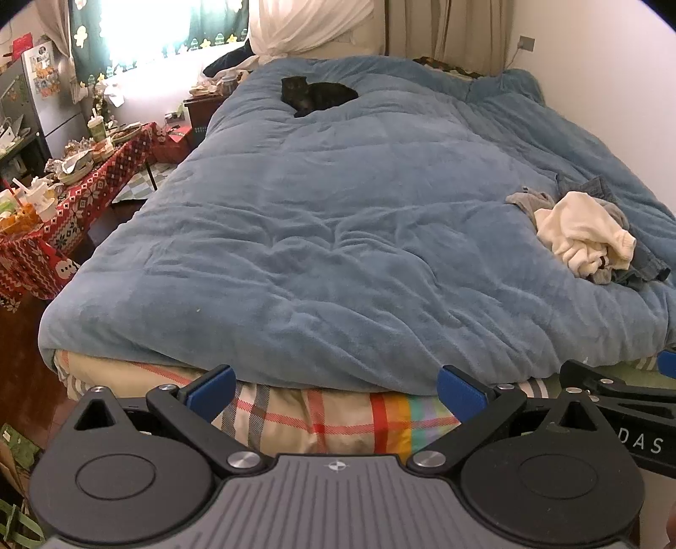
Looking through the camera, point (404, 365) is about 35 centimetres away.
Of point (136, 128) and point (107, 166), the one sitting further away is point (136, 128).
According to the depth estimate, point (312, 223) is 55 centimetres from the camera.
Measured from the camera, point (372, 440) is 34 centimetres away.
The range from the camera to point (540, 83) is 112 centimetres.
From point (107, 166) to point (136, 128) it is 37 centimetres.
